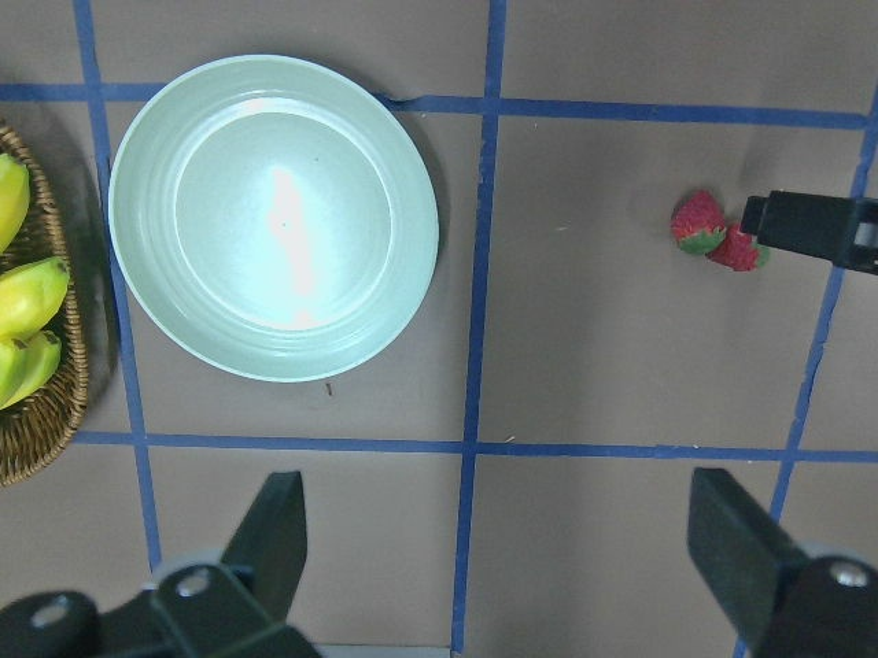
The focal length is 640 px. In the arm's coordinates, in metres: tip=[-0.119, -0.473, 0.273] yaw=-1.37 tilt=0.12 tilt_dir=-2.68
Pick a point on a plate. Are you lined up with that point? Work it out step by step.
Plate: at (276, 225)
Where the gripper would land: (463, 252)
Error right in the image ~ -0.117 m
Error up in the image ~ 0.021 m
Image right, in the arm's axes = (cos(yaw), sin(yaw)) = (cos(-1.37), sin(-1.37)) = (0.199, -0.980)
Image up, in the arm's axes = (-sin(yaw), cos(yaw)) = (0.980, 0.199)
Move = error right * image right + error up * image up = -0.117 * (0.199, -0.980) + 0.021 * (0.980, 0.199) = (-0.003, 0.119) m
Goal = tip + move = (-0.119, -0.473) + (-0.003, 0.119) = (-0.122, -0.354) m
Length of the move = sqrt((-0.003)**2 + 0.119**2) = 0.119 m
Lined up (within 0.02 m)? 0.119 >= 0.02, so no
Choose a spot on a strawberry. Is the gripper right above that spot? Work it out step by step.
Strawberry: at (696, 225)
Where the gripper would land: (463, 252)
Error right in the image ~ 0.141 m
Error up in the image ~ 0.019 m
Image right, in the arm's axes = (cos(yaw), sin(yaw)) = (cos(-1.37), sin(-1.37)) = (0.199, -0.980)
Image up, in the arm's axes = (-sin(yaw), cos(yaw)) = (0.980, 0.199)
Move = error right * image right + error up * image up = 0.141 * (0.199, -0.980) + 0.019 * (0.980, 0.199) = (0.047, -0.134) m
Goal = tip + move = (-0.119, -0.473) + (0.047, -0.134) = (-0.072, -0.607) m
Length of the move = sqrt(0.047**2 + (-0.134)**2) = 0.142 m
Lined up (within 0.02 m)? 0.142 >= 0.02, so no
